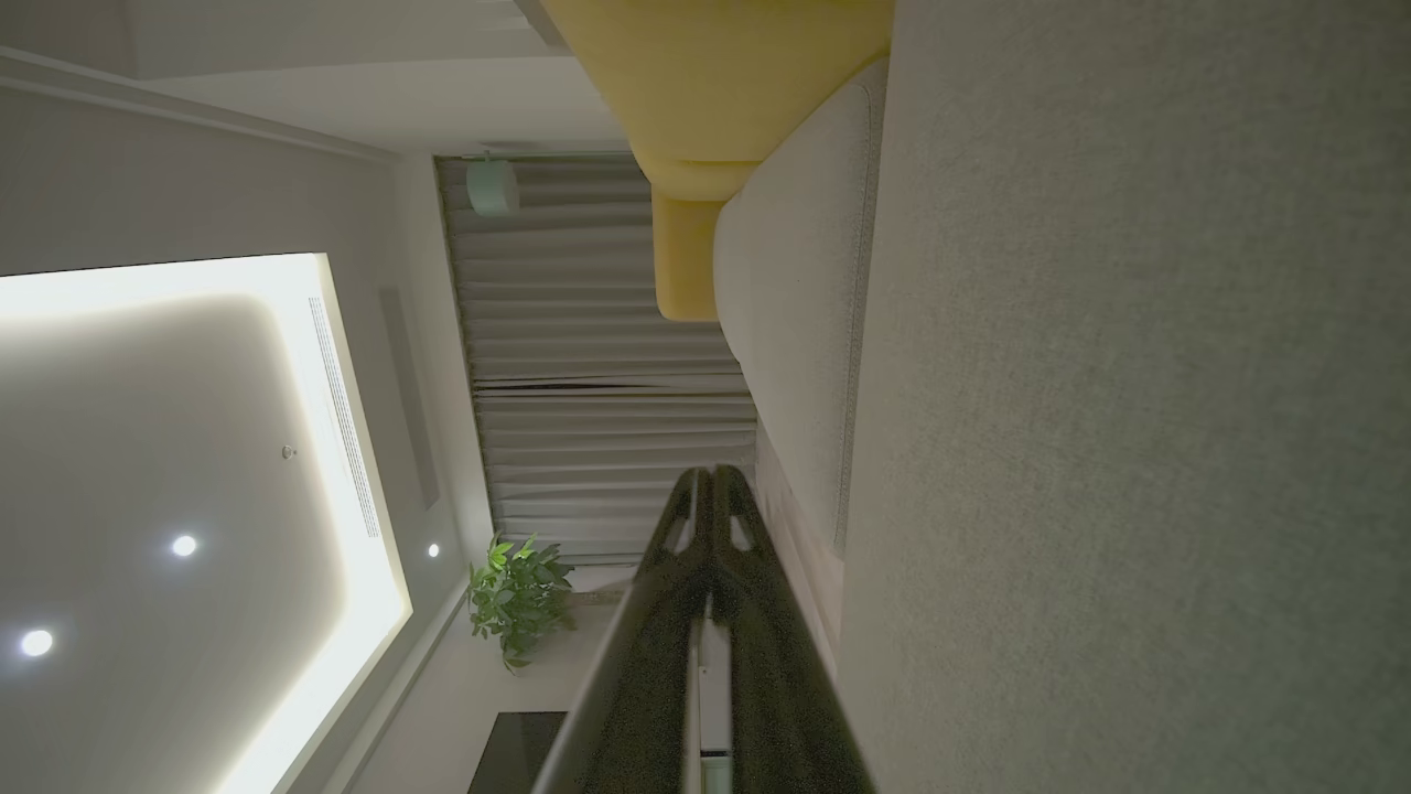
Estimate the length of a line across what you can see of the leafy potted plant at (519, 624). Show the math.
Real size ≈ 76.4 cm
Edges: (519, 544), (519, 668)
Size in pixels = 668 - 544 = 124 px
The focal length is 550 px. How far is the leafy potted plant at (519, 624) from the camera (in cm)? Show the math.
Distance = focal length · real size / size in pixels = 550 · 76.4 / 124 = 338.9 cm
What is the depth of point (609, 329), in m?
3.655
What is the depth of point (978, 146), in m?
0.229
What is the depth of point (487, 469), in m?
4.004
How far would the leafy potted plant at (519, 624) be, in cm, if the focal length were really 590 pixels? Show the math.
Distance = focal length · real size / size in pixels = 590 · 76.4 / 124 = 363.5 cm
